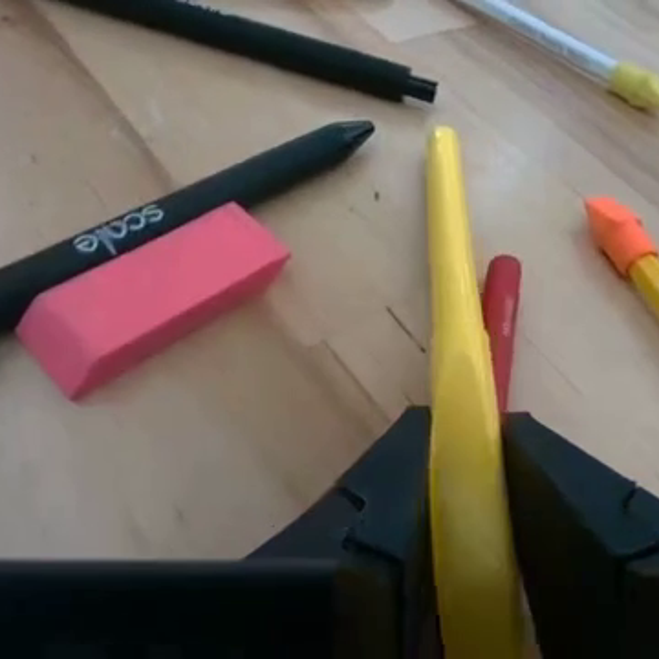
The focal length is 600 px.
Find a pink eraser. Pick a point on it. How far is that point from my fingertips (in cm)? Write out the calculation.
Where the fingertips would meet: at (475, 435), depth ≈ 10.9 cm
Pink eraser: at (151, 293), depth ≈ 10.5 cm
Ahead = object depth - fingertip depth = 10.5 - 10.9 = -0.4 cm
Right of the fingertips ≈ -5.8 cm
Down from the fingertips ≈ -2.6 cm
Total distance = √(ahead² + right² + down²) = √((-0.4)² + (-5.8)² + (-2.6)²) = 6.4 cm
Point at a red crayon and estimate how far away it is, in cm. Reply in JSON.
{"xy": [502, 312], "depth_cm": 12.2}
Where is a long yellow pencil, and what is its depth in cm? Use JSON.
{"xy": [449, 275], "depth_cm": 11.6}
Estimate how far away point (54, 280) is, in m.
0.102
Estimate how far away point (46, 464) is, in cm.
9.1
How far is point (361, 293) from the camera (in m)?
0.122
